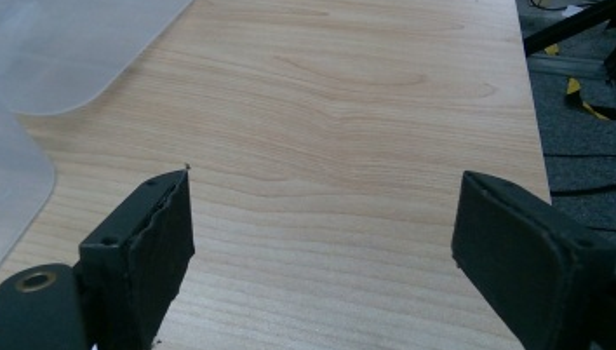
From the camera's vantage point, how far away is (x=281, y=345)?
5.97 inches

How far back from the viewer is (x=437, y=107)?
0.751 ft

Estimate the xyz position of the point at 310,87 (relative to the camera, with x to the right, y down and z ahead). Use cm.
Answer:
(0.1, -5.5, 23.9)

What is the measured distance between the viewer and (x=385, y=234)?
0.593ft

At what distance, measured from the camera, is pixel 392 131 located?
217mm

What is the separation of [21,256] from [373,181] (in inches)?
6.88

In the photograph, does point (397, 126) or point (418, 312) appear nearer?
point (418, 312)

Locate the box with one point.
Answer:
(33,39)

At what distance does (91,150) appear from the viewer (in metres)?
0.21

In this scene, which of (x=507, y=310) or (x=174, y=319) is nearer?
(x=507, y=310)

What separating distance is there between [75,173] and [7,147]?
3.7 cm

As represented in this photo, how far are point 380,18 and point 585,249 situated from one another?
0.25 meters

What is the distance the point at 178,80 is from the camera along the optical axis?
0.800 ft

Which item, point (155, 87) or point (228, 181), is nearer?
point (228, 181)

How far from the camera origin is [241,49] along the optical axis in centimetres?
26.2

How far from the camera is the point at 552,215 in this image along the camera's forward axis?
7.5cm

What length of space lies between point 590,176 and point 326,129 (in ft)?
2.71

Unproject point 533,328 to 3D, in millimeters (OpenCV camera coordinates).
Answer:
(42, 29, 73)
